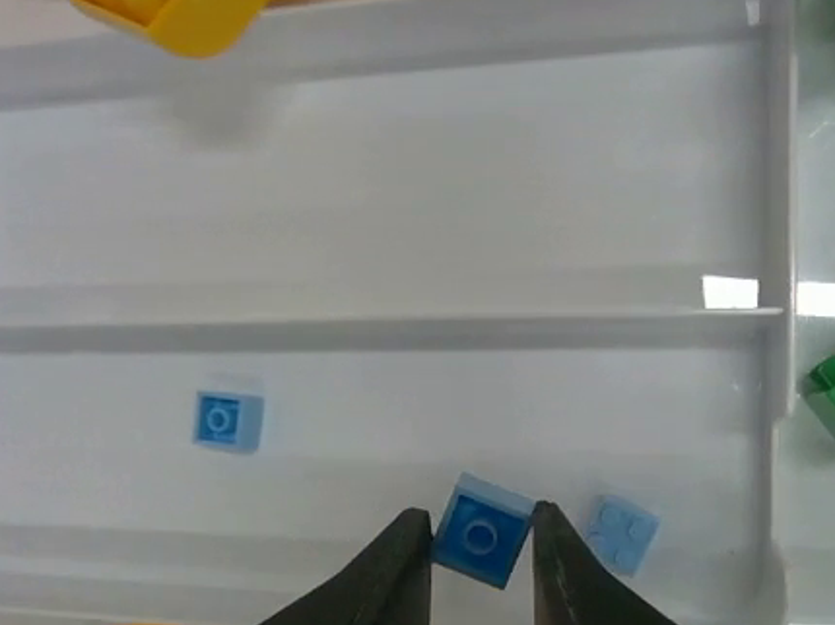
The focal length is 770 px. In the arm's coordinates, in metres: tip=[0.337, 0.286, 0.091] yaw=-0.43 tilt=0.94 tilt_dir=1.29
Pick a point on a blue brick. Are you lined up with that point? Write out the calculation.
Blue brick: pixel (486, 523)
Where the gripper would land if it went straight down: (481, 522)
Offset right in the picture ≈ 0.001 m
Offset up in the picture ≈ 0.000 m
Picture right, in the arm's axes = (cos(yaw), sin(yaw)) = (cos(-0.43), sin(-0.43)) = (0.909, -0.417)
Picture up, in the arm's axes = (-sin(yaw), cos(yaw)) = (0.417, 0.909)
Move = offset right × picture right + offset up × picture up = 0.001 × (0.909, -0.417) + 0.000 × (0.417, 0.909) = (0.001, 0.000) m
Goal = tip + move = (0.337, 0.286) + (0.001, 0.000) = (0.338, 0.286) m
Length of the move = √(0.001² + 0.000²) = 0.001 m
Lined up (within 0.02 m)? 0.001 < 0.02, so yes
